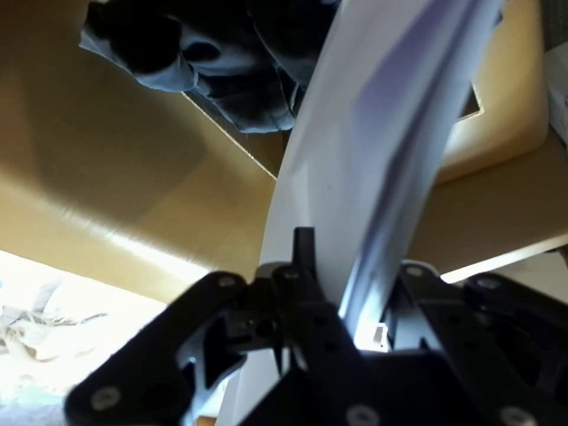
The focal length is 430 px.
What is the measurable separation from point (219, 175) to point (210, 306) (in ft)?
1.721

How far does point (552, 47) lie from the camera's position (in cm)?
137.8

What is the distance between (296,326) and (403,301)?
4.6 centimetres

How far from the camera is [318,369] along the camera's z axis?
0.082 metres

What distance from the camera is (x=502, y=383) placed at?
79 millimetres

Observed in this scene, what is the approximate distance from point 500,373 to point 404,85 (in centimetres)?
7.7

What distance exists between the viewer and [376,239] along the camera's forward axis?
0.417 feet

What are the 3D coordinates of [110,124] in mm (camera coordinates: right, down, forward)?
(-196, -100, 480)

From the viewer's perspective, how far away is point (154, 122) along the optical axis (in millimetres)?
524

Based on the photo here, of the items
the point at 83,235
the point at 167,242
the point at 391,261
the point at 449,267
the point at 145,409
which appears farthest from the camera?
the point at 449,267

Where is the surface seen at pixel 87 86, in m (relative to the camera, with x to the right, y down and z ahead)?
(-0.211, -0.136, 0.454)

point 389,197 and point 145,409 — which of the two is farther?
point 389,197

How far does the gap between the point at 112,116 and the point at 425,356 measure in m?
0.466

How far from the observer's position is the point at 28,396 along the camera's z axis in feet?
4.121

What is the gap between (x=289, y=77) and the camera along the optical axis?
472 mm

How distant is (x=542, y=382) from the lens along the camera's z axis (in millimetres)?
115

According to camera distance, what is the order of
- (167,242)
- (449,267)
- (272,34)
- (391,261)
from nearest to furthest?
1. (391,261)
2. (272,34)
3. (167,242)
4. (449,267)

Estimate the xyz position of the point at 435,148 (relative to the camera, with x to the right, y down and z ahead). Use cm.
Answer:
(4.1, -1.7, 12.0)

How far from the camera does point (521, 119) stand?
3.461 feet

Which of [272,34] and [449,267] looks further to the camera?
[449,267]

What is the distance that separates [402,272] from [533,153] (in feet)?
4.103

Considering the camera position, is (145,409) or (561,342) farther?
(561,342)

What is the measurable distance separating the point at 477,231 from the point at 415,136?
3.876 feet
